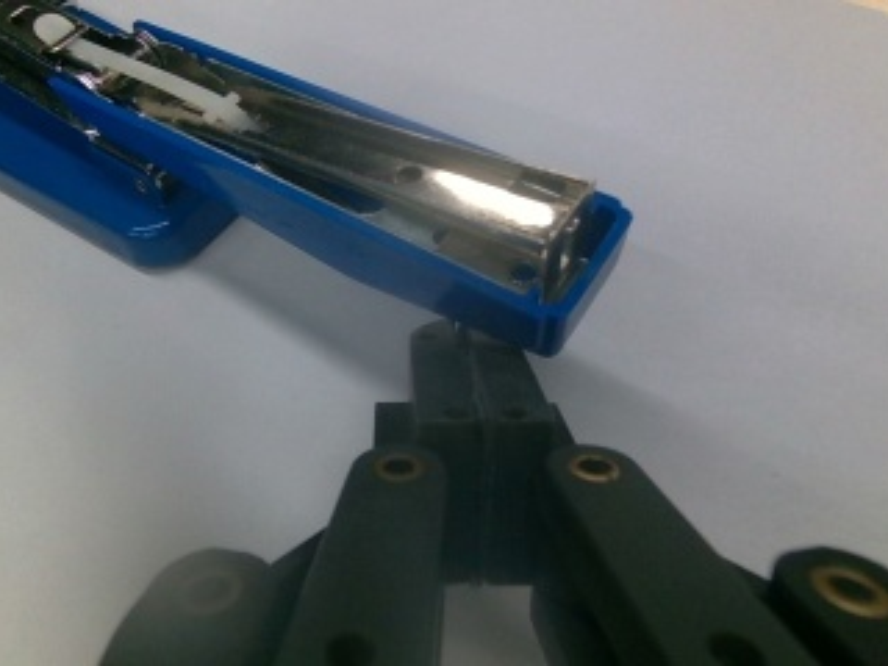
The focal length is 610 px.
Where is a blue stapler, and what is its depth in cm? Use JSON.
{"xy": [145, 134], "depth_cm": 11.5}
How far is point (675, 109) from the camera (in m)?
0.155
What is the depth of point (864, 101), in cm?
15.3
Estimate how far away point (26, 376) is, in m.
0.121
